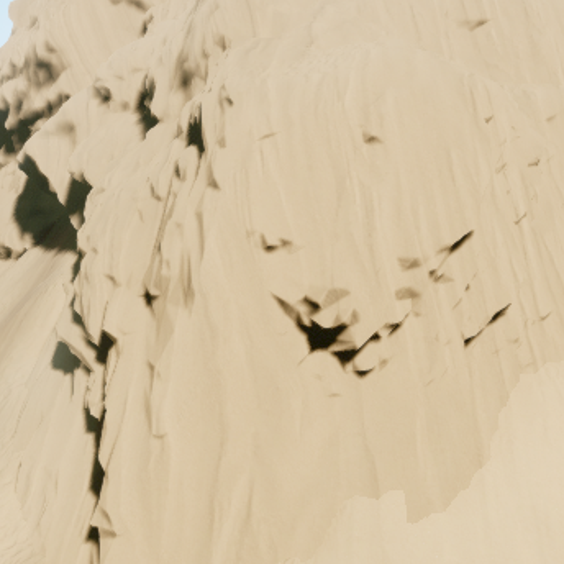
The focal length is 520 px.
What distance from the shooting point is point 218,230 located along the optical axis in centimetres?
1401

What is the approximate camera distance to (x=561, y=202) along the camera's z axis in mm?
19406

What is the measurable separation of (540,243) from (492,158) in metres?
4.21

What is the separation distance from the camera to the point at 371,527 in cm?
1294

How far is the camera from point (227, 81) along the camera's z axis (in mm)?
16204

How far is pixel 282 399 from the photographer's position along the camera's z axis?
47.1ft

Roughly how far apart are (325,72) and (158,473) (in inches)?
457

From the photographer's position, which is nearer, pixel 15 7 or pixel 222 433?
pixel 222 433

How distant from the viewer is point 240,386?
14082 millimetres

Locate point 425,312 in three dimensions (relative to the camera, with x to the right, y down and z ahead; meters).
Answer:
(3.91, 0.73, 14.21)

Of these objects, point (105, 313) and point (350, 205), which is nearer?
point (350, 205)

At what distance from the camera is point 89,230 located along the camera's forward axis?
19.0 meters

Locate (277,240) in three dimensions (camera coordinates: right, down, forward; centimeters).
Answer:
(-7, -120, 1409)

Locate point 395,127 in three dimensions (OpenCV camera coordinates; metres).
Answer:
(3.19, -4.34, 13.87)

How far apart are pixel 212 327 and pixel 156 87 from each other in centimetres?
1397

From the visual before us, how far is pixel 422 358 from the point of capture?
14.2 meters

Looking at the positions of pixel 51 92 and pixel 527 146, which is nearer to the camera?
pixel 527 146

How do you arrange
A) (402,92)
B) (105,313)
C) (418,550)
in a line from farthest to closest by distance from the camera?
(105,313)
(402,92)
(418,550)

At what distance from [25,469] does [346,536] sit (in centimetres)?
1079

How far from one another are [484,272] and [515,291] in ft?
3.52

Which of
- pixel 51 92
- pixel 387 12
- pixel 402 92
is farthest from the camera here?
pixel 51 92

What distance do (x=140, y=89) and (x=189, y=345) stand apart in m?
18.4

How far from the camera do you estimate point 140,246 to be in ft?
56.6
